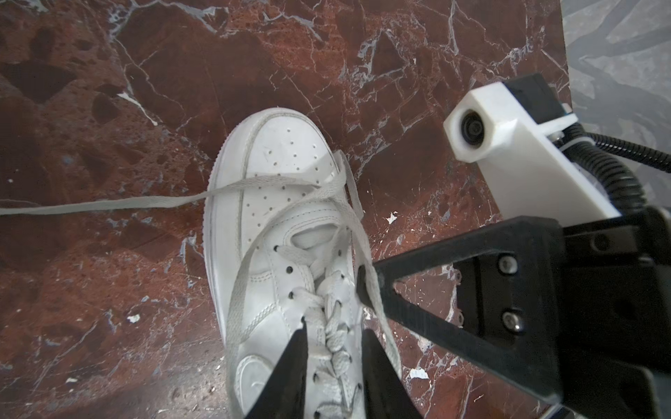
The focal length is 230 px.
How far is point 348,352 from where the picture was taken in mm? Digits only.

121

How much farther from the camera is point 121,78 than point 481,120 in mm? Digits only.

30

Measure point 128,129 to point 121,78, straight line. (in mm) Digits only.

32

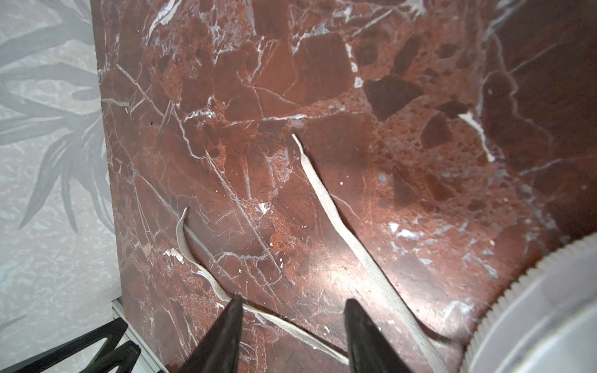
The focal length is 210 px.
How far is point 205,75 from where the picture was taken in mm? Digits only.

211

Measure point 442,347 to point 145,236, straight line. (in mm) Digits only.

393

